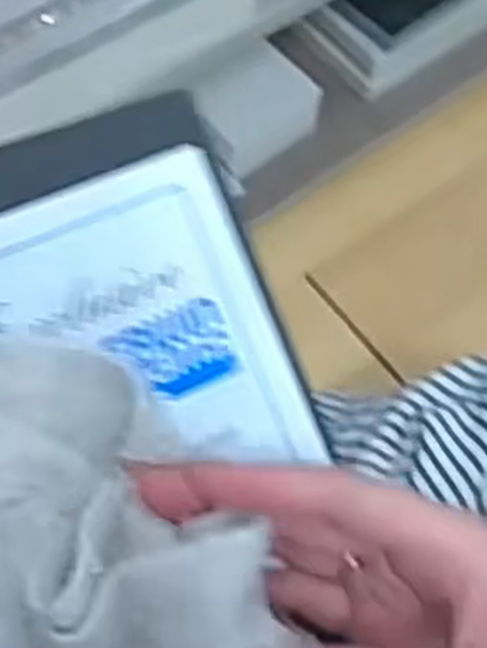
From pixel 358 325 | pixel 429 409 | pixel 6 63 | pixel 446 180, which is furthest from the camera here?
pixel 446 180

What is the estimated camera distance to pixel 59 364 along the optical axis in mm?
333

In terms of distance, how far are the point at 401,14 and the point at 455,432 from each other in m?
0.425

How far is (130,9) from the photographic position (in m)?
0.544

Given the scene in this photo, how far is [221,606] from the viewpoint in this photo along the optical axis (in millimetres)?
285

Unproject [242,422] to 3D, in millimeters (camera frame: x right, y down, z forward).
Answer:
(-1, 35, 370)

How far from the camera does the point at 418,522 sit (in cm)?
30.2

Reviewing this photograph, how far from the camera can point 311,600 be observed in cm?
34.3

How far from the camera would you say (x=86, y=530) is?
29.1cm

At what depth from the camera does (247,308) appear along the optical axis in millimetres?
376

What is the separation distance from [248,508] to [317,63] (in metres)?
0.663

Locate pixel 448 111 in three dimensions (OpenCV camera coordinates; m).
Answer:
(0.202, -0.211, 1.005)

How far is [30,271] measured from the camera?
0.347 m

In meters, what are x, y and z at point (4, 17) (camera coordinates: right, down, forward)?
(-0.121, -0.155, 0.492)

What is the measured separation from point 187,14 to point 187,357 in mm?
301

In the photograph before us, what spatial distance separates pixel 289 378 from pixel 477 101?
709 mm

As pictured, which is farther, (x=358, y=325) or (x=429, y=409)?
(x=358, y=325)

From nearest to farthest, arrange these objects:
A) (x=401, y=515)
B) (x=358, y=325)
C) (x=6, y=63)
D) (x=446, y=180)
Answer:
1. (x=401, y=515)
2. (x=6, y=63)
3. (x=358, y=325)
4. (x=446, y=180)

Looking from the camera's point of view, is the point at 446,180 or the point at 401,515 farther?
the point at 446,180

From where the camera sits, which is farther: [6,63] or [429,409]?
[429,409]

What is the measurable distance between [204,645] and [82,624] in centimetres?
3.4

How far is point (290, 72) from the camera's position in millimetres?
845

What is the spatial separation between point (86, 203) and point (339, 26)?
1.910 feet
